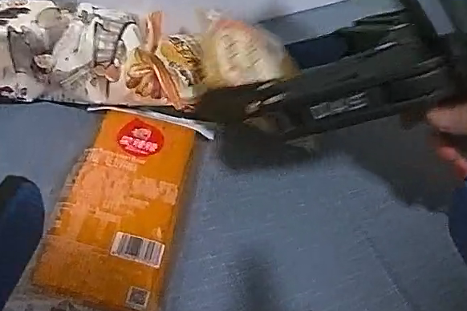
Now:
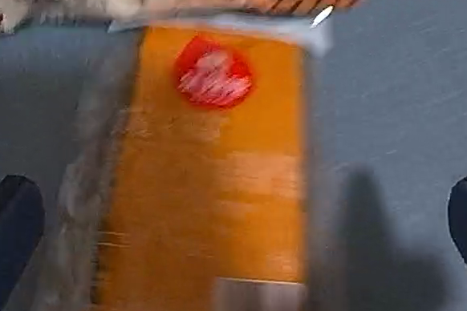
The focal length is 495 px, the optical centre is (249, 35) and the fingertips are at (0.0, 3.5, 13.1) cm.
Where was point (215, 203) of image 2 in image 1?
[126, 199]
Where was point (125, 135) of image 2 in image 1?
[85, 161]
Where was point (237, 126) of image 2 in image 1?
[148, 165]
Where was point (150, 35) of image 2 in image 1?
[109, 114]
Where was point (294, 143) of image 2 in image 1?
[177, 178]
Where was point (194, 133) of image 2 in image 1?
[123, 165]
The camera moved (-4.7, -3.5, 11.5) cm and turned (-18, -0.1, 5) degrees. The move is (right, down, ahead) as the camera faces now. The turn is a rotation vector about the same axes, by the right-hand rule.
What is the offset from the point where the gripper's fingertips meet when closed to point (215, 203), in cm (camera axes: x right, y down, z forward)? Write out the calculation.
Same point in image 1: (126, 199)
Lens distortion: large, but it mostly cancels out here
Corrected for the turn = (126, 199) rotated by (18, 0.1, -5) degrees = (141, 47)
Shift in y = 47 - 203 = -156 px
Pixels from centre = 47 - 35 = 12 px
Depth = (focal length * move down - pixels from centre * move ahead) / shift = (495 * (-3.5) - 12 * 11.5) / (-156) = (-1732.5 - 138) / (-156) = -1870.5 / (-156) = 12.0 cm
Right of the camera ≈ -0.9 cm
Down from the camera ≈ 4.3 cm
Offset = (right, down, depth) - fingertips = (-0.9, 4.3, 12.0) - (0.0, 3.5, 13.1) = (-0.9, 0.8, -1.1) cm
Is that point where the fingertips would close? yes
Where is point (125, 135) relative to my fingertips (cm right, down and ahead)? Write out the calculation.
Same point in image 1: (85, 161)
Lens distortion: too large to triangulate
Depth by eye ≈ 13.6 cm
Right of the camera ≈ -3.5 cm
Down from the camera ≈ 2.9 cm
Offset = (right, down, depth) - fingertips = (-3.5, 2.9, 13.6) - (0.0, 3.5, 13.1) = (-3.5, -0.6, 0.5) cm
Is that point where the fingertips would close? maybe
